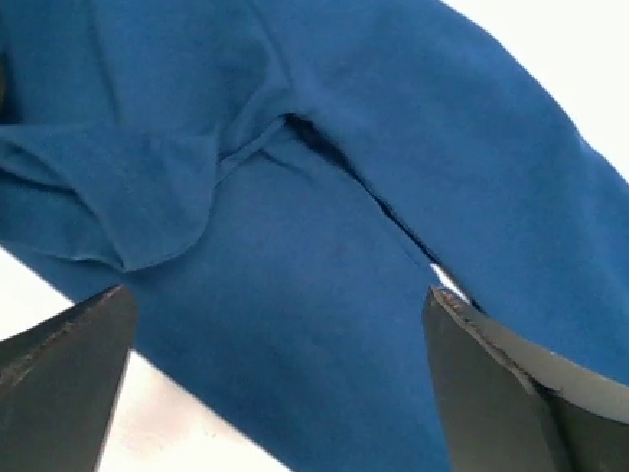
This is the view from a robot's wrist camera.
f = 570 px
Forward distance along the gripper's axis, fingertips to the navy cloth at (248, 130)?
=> about 9.9 cm
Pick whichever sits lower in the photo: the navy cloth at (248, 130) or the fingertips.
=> the fingertips
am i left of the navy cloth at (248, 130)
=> no
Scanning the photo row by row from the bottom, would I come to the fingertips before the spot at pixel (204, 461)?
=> no
